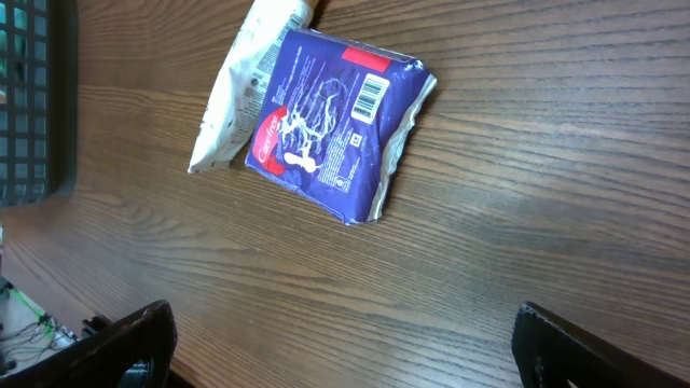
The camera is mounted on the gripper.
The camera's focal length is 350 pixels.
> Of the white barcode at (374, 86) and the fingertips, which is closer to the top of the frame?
The white barcode at (374, 86).
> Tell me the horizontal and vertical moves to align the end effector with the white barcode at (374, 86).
2.2 cm to the right, 3.7 cm up.
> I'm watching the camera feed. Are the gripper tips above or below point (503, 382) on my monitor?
Above.
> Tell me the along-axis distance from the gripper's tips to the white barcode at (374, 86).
18.3 cm.
